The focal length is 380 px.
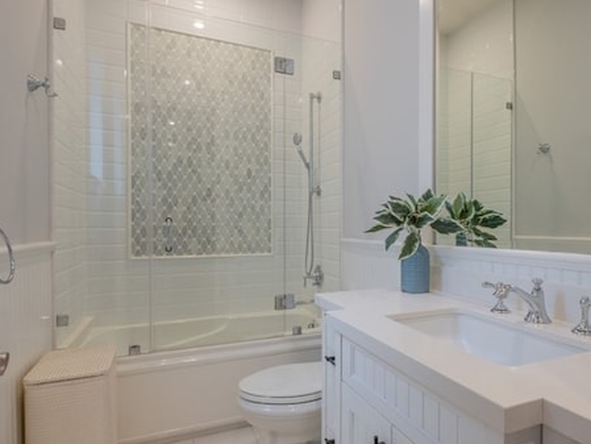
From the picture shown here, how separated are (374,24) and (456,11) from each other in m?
0.64

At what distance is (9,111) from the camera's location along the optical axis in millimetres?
1542

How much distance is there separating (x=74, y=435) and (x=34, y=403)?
0.18 meters

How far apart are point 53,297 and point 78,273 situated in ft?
1.35

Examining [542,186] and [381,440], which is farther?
[542,186]

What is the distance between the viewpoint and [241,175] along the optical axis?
2.86 meters

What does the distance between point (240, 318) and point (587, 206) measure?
6.88ft

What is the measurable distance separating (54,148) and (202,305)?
1.21 meters

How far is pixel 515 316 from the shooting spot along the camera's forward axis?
1087 millimetres

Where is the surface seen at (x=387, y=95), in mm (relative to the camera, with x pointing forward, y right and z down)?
(1981, 489, -657)

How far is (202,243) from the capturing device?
2762 mm

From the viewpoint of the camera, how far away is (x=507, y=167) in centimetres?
135

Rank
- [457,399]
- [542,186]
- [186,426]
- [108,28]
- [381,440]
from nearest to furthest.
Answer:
[457,399] → [381,440] → [542,186] → [186,426] → [108,28]

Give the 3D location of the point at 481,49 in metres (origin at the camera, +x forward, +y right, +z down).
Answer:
(1.47, 0.74, -0.69)

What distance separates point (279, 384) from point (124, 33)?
2343mm

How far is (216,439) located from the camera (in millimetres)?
2009

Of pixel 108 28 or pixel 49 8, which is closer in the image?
pixel 49 8

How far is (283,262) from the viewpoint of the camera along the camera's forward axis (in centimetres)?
271

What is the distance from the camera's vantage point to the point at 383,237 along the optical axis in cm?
197

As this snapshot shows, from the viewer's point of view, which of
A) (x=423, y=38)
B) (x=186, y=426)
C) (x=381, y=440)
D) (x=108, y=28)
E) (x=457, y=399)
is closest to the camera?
(x=457, y=399)

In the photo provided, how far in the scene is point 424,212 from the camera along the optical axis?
1444mm

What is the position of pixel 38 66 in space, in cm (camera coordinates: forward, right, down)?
(187, -110, -67)

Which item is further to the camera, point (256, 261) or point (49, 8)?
point (256, 261)
